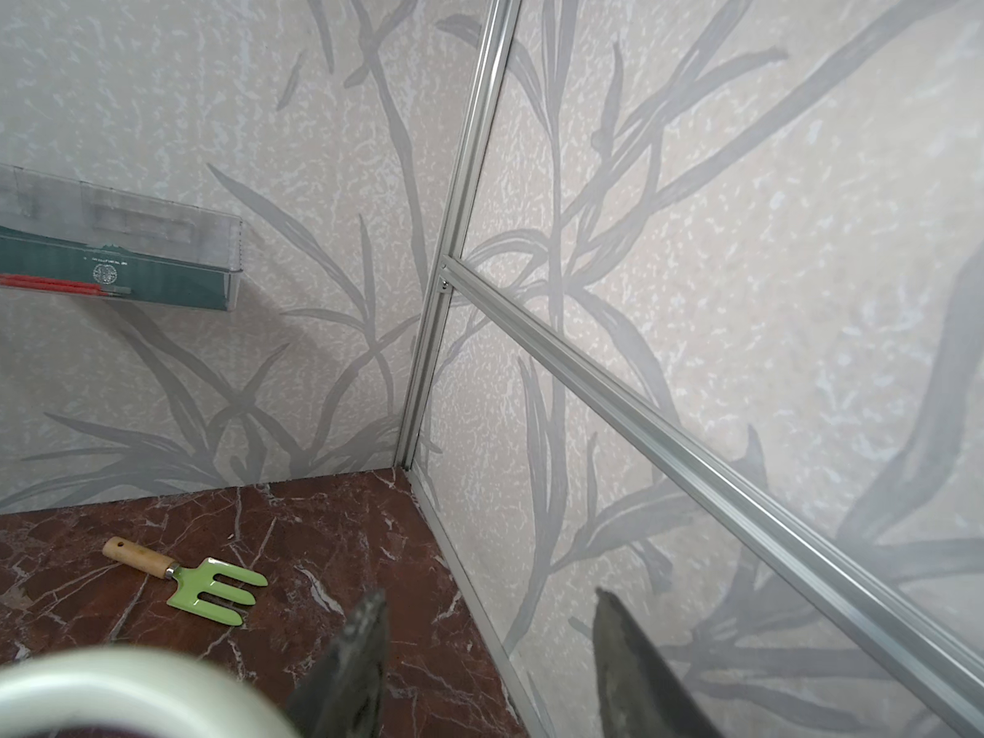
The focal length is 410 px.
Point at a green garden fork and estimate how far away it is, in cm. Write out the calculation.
Pixel: (197, 580)
Edges: (102, 551), (254, 602)
Span in pixels = √((254 − 102)² + (602 − 551)²) = 160 px
True span ≈ 19.0 cm
Depth = focal length × true span / span in pixels = 410 × 19.0 / 160 = 48.7 cm
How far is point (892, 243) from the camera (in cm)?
26.2
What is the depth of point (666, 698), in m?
0.064
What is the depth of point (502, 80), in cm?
59.9
